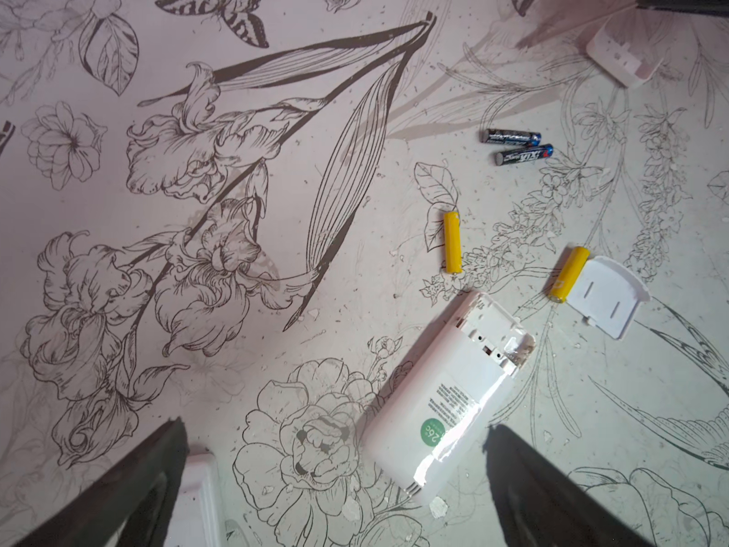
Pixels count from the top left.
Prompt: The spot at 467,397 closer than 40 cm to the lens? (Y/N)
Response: Y

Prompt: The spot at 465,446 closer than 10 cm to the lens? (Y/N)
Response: N

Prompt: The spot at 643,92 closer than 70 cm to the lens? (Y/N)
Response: Y

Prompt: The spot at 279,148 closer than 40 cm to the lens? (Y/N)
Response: Y

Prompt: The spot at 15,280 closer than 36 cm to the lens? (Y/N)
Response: Y

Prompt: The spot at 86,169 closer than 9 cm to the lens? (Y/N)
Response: N

